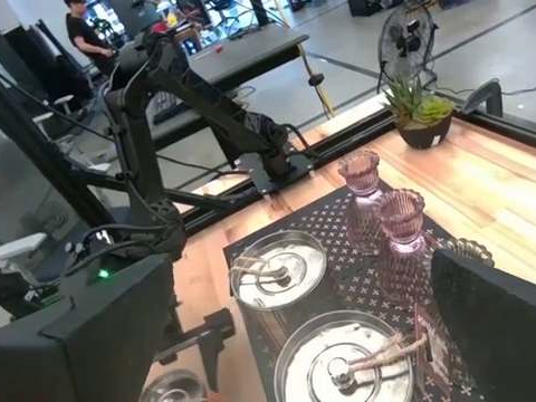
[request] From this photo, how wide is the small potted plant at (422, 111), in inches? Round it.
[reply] 4in
